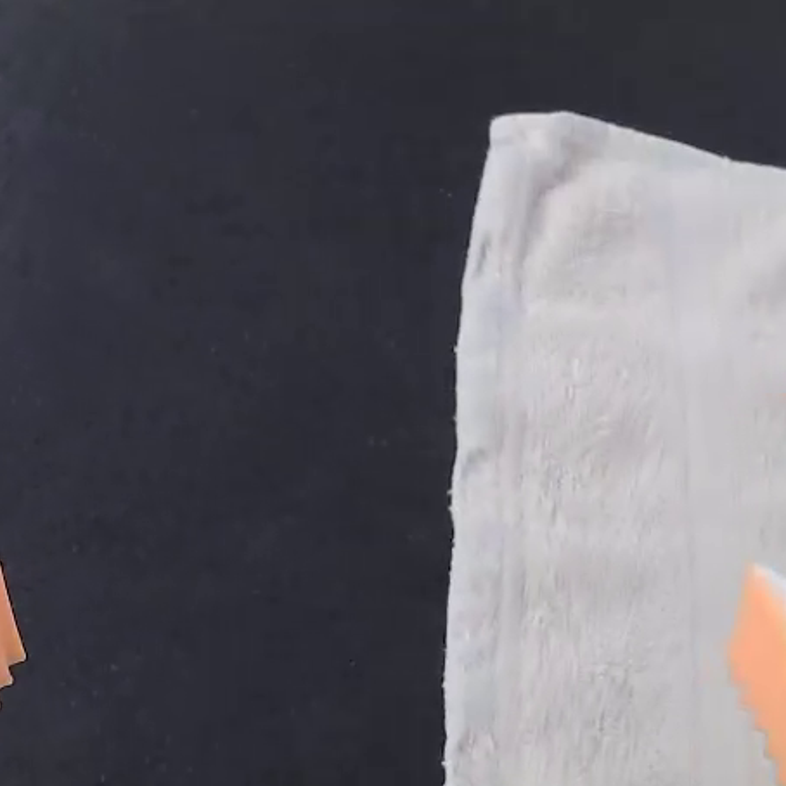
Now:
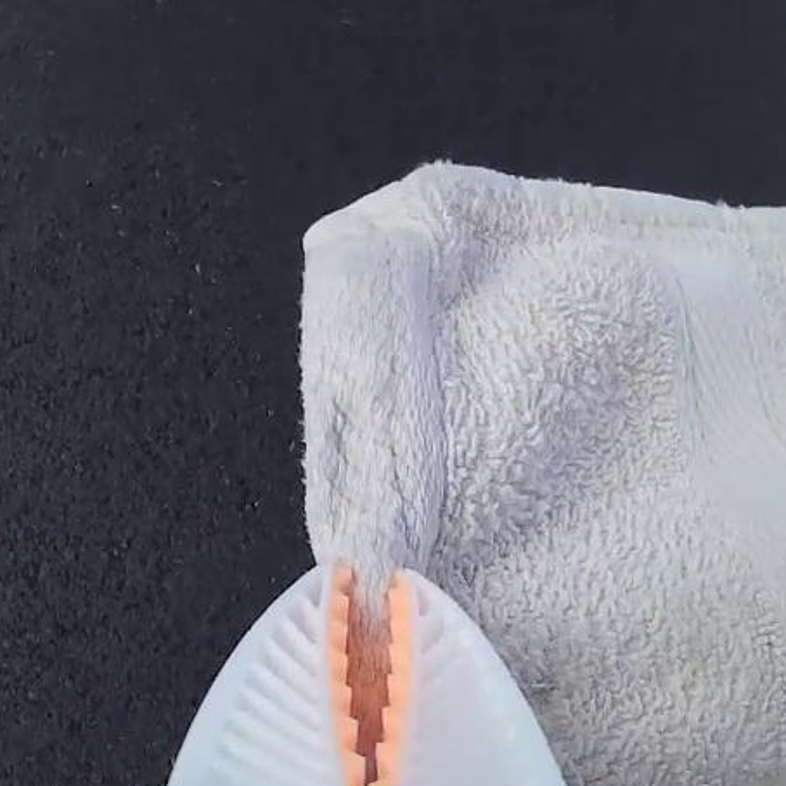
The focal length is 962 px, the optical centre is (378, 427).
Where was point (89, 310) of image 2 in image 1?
[377, 199]
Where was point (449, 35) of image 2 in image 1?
[602, 107]
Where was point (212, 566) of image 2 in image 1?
[422, 337]
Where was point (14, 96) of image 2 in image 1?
[344, 80]
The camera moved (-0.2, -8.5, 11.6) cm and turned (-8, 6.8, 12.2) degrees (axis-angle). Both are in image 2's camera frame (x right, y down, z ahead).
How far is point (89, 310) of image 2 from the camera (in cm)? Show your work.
In image 1: (377, 199)
Lens distortion: too large to triangulate
Depth ≈ 16.2 cm
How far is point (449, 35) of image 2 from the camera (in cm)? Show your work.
In image 1: (602, 107)
Lens distortion: too large to triangulate
Depth ≈ 18.5 cm
